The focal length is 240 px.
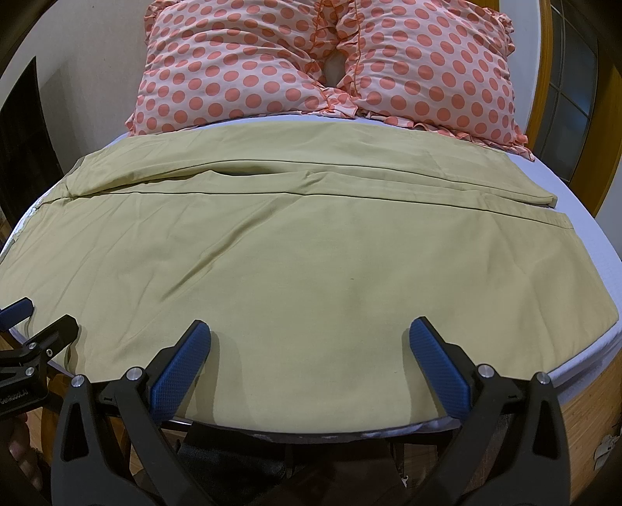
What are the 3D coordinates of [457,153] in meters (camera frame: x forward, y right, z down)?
(0.270, 0.207, -0.141)

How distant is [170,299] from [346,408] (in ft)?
0.37

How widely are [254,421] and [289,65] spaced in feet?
1.74

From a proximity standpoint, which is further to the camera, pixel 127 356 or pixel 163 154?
pixel 163 154

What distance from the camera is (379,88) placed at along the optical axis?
332 mm

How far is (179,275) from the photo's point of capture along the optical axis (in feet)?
0.44

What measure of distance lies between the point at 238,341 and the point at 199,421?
0.05 meters

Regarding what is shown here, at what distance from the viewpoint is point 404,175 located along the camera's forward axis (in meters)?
0.21

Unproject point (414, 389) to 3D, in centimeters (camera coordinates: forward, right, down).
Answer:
(9.0, 4.8, 6.3)

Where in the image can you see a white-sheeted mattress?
(575,218)

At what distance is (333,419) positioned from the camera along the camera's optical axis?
84mm

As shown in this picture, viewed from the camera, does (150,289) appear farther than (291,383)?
Yes

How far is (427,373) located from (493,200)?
0.681 feet

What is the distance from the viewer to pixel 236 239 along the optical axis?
156 millimetres

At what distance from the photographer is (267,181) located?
0.667ft

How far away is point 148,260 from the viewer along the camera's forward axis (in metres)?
0.14

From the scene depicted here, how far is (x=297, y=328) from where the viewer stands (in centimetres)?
11.4

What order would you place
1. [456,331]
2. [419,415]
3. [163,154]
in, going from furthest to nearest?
1. [163,154]
2. [456,331]
3. [419,415]
